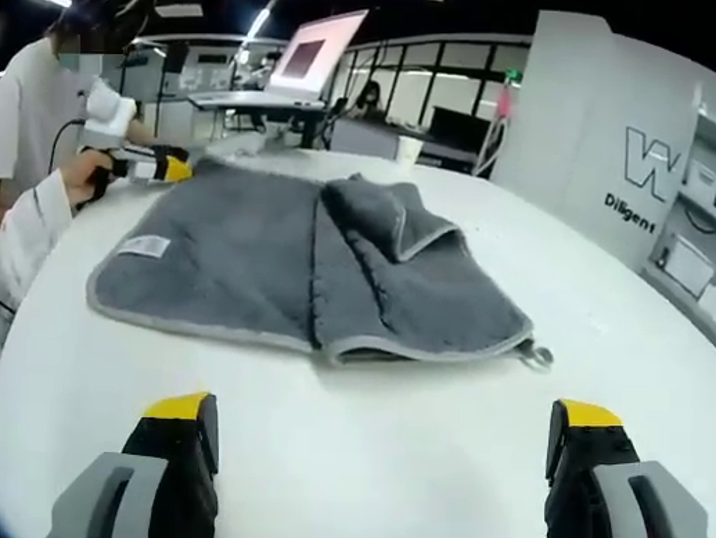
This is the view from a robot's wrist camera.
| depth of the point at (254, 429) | 12.5 centimeters. |
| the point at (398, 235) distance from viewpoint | 23.8 centimeters. |
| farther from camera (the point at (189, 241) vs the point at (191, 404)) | The point at (189, 241). |
